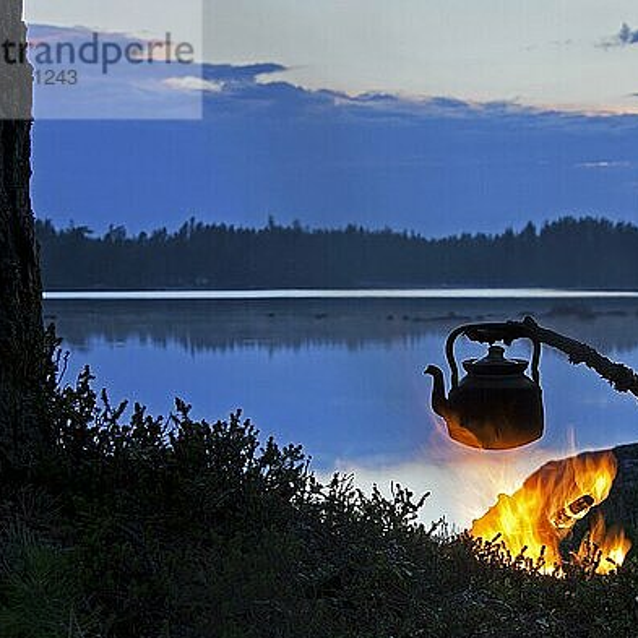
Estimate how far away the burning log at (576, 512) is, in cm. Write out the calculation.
Opposite edges: (554, 526), (593, 496)
Real size ≈ 28.3 cm
Size in the image = √((593 - 554)² + (526 - 496)²) = 49 px
Focal length ≈ 1040 px
Distance from the camera = focal length × real size / size in the image = 1040 × 28.3 / 49 = 600.7 cm
